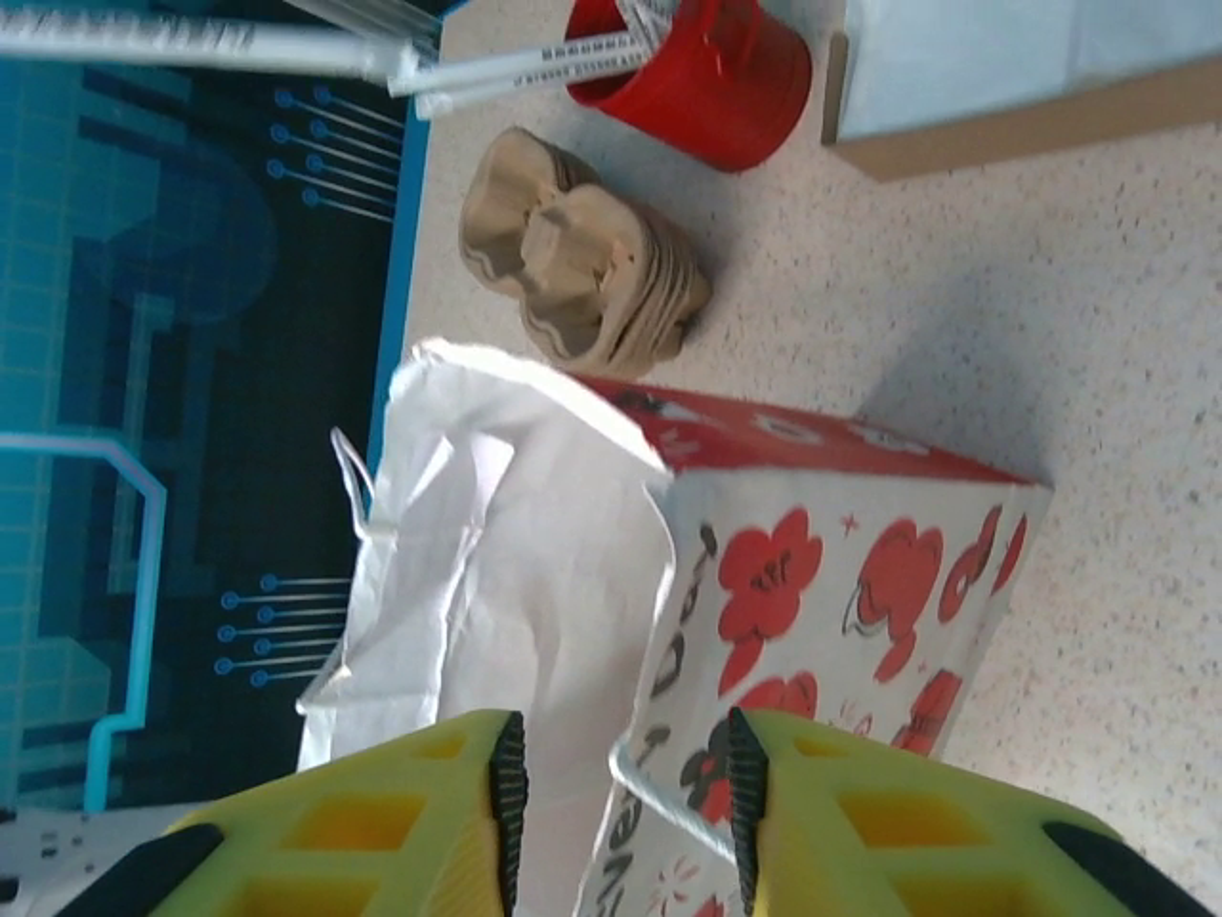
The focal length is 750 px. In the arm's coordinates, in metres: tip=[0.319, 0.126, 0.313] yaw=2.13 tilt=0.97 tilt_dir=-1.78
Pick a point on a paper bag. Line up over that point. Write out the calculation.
Paper bag: at (850, 554)
Where the gripper would land: (1171, 624)
Offset right in the image ≈ -0.045 m
Offset up in the image ≈ 0.027 m
Image right, in the arm's axes = (cos(yaw), sin(yaw)) = (cos(2.13), sin(2.13)) = (-0.531, 0.848)
Image up, in the arm's axes = (-sin(yaw), cos(yaw)) = (-0.848, -0.531)
Move = offset right · image right + offset up · image up = -0.045 · (-0.531, 0.848) + 0.027 · (-0.848, -0.531) = (0.001, -0.052) m
Target = tip + move = (0.319, 0.126) + (0.001, -0.052) = (0.320, 0.074) m
Length of the move = √(0.001² + (-0.052)²) = 0.052 m
Lined up before moving (within 0.02 m)? 0.052 ≥ 0.02, so no
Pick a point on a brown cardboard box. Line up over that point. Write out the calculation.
Brown cardboard box: at (1177, 96)
Where the gripper would land: (1171, 624)
Offset right in the image ≈ 0.027 m
Offset up in the image ≈ 0.200 m
Image right, in the arm's axes = (cos(yaw), sin(yaw)) = (cos(2.13), sin(2.13)) = (-0.531, 0.848)
Image up, in the arm's axes = (-sin(yaw), cos(yaw)) = (-0.848, -0.531)
Move = offset right · image right + offset up · image up = 0.027 · (-0.531, 0.848) + 0.200 · (-0.848, -0.531) = (-0.184, -0.083) m
Target = tip + move = (0.319, 0.126) + (-0.184, -0.083) = (0.135, 0.043) m
Length of the move = √((-0.184)² + (-0.083)²) = 0.202 m
Lined up before moving (within 0.02 m)? 0.202 ≥ 0.02, so no
